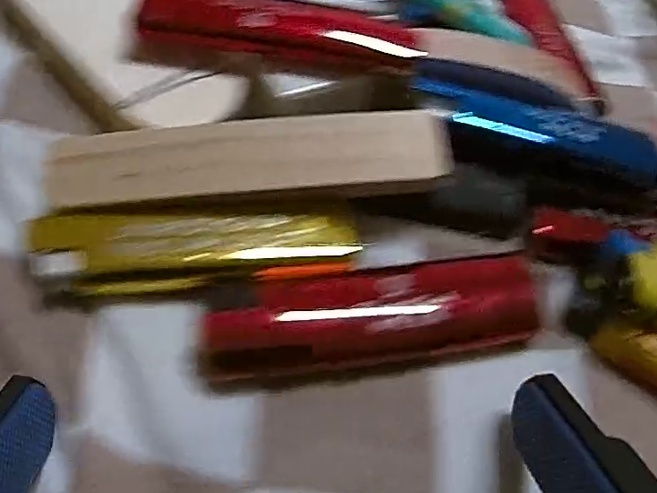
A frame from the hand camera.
**Question:** Measure the straight-line distance from the wooden block near <375, 153> to the gold lighter near <87, 254>.
**Answer:** 2.8 inches

**Question:** Determine the physical width of the glossy red lighter near <474, 303>.
**Answer:** 0.8 inches

**Question:** Edge to edge, how wide is the gold lighter near <87, 254>?
**Answer:** 0.7 inches

**Question:** Give the depth of the wooden block near <375, 153> relative to the camera.
**Answer:** 5.0 inches

